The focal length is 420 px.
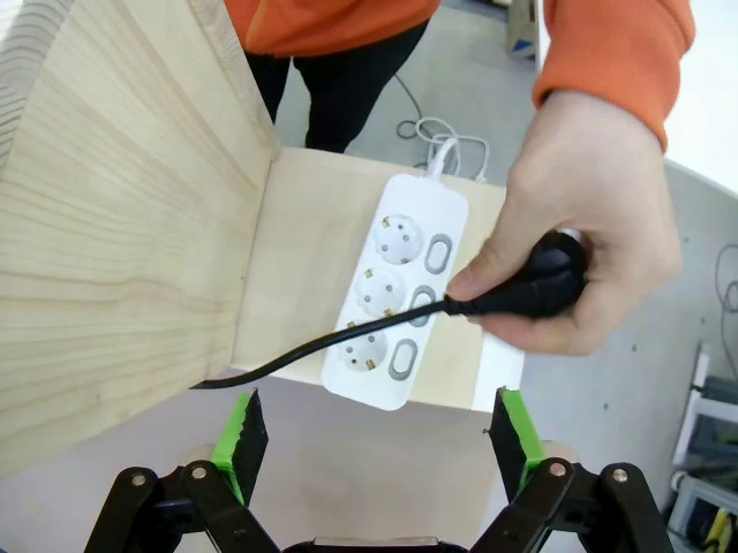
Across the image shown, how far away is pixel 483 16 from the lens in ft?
4.562

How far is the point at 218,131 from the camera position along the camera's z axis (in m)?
0.213

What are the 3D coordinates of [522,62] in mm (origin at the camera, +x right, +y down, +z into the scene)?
(590, -860, 1381)

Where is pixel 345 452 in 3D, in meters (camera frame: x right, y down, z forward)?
(-0.024, 0.163, 0.389)

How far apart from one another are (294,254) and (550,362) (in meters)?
1.212

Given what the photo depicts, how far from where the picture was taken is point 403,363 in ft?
1.002

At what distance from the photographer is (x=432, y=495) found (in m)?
0.391

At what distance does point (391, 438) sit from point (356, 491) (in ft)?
0.220

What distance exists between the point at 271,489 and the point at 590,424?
4.306 ft

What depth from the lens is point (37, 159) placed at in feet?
0.272

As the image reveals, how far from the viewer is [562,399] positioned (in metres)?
1.304

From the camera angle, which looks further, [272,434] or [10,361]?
[272,434]

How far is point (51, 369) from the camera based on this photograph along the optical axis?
10.4cm

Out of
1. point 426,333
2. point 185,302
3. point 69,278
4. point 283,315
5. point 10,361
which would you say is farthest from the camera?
point 283,315

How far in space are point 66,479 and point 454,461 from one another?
0.455 meters

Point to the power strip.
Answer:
(398, 301)

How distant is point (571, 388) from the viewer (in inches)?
51.45

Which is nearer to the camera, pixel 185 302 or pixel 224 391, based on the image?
pixel 185 302
